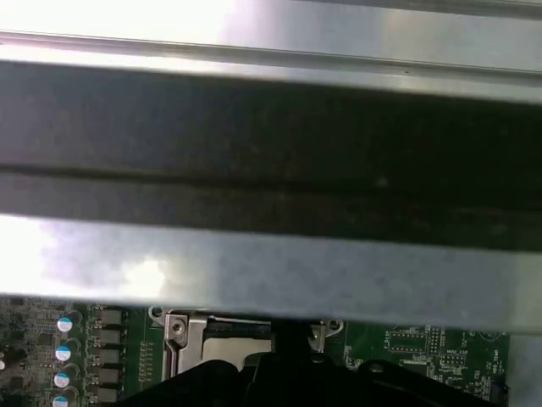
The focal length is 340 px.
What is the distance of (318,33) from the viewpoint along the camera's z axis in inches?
7.65

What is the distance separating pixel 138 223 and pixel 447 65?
0.194 meters

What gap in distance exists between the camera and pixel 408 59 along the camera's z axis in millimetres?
196

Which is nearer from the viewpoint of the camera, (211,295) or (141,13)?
(211,295)

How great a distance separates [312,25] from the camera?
0.636ft

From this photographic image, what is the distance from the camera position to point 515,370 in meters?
0.197

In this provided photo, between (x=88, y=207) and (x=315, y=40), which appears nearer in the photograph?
(x=88, y=207)

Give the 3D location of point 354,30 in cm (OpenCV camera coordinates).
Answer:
(4.9, -10.3, 19.4)

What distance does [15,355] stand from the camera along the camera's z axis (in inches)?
6.91

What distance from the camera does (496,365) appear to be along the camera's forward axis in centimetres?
18.2

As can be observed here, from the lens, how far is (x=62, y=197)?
0.107 meters

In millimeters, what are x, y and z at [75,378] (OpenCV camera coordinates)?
(-105, 92, 179)

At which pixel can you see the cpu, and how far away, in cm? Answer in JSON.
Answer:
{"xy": [238, 348], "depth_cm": 17.2}

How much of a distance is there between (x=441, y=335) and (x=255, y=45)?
19.4cm

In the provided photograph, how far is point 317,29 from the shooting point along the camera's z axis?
0.636ft

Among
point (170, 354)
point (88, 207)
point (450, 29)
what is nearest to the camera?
point (88, 207)

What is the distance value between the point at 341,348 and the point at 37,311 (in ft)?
0.544

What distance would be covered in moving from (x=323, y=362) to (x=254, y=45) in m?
0.170
